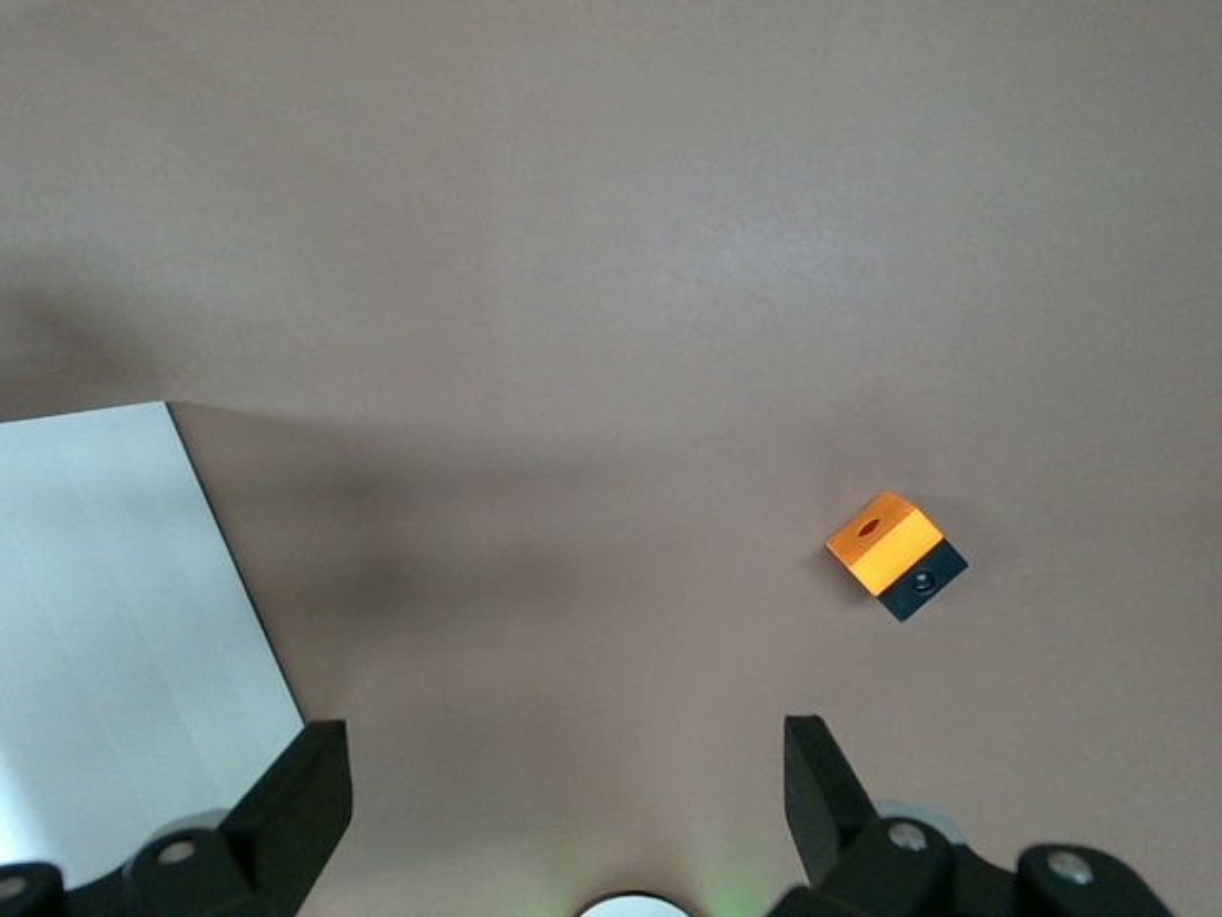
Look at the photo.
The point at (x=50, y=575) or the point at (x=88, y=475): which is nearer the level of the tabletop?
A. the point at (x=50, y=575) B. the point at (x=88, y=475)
B
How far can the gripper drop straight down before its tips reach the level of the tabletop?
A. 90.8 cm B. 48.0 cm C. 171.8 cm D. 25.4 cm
B
